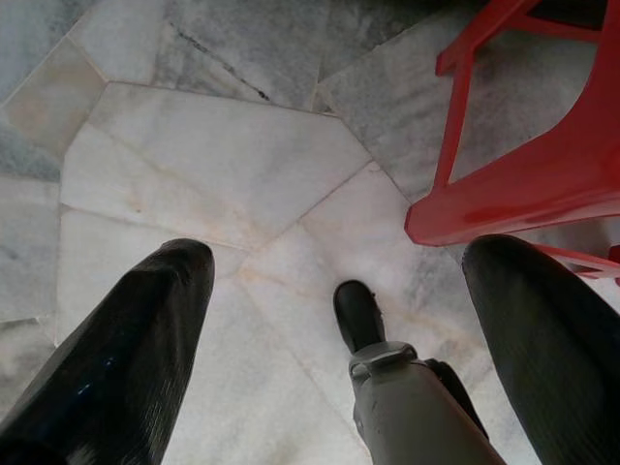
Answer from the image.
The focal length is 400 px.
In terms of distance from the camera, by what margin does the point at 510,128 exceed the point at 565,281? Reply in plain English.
The camera's distance to the point at 510,128 is greater than its distance to the point at 565,281 by 23.0 inches.
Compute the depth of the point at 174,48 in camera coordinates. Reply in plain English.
The distance between the camera and the point at 174,48 comes out to 27.0 inches.
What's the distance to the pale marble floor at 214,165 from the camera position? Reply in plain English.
The range from the camera to the pale marble floor at 214,165 is 26.6 inches.
